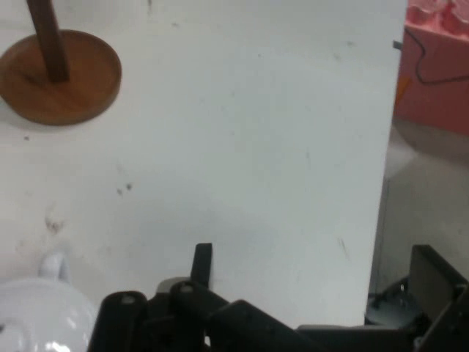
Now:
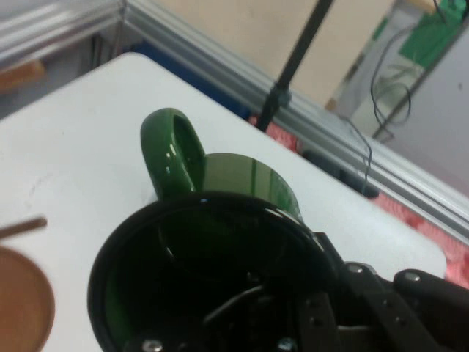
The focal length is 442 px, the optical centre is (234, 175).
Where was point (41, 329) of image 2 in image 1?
[116, 69]
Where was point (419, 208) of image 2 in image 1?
out of view
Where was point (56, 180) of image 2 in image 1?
out of view
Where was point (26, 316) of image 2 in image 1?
[103, 64]
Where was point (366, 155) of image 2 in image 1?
out of view
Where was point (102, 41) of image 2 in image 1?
out of view
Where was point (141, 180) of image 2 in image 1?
out of view
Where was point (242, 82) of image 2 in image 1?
out of view
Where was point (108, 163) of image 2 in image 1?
out of view
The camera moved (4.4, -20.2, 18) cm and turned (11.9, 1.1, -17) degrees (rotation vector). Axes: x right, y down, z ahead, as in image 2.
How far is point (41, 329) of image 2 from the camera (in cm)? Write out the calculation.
In image 1: (116, 69)
Lens distortion: small
With the camera's turn undone = (116, 69) rotated by (-11.9, -1.1, 17) degrees = (133, 131)
Shift in y = 131 - 329 = -198 px
Pixels from centre = 131 - 175 = -44 px
Depth = (focal length * move down - pixels from centre * move ahead) / shift = (442 * (-20.2) - (-44) * 18) / (-198) = (-8928.4 - (-792)) / (-198) = -8136.4 / (-198) = 41.1 cm
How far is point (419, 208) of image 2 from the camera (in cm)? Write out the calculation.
In image 1: out of view, so can't triangulate
Estimated depth ~ 90.8 cm
